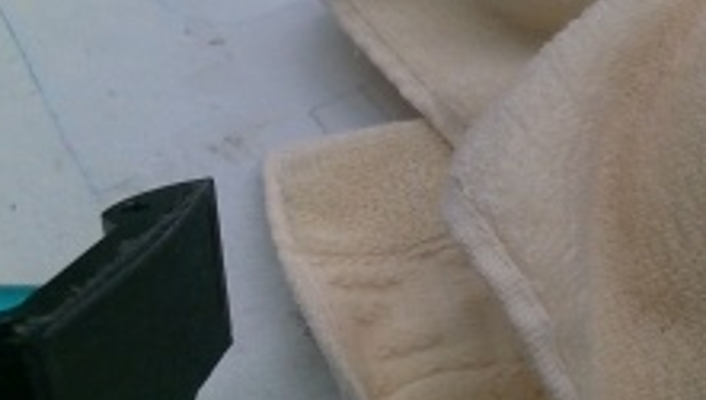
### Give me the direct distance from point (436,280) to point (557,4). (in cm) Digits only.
8.7

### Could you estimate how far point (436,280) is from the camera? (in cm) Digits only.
19.0

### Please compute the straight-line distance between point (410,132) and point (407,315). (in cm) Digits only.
6.3

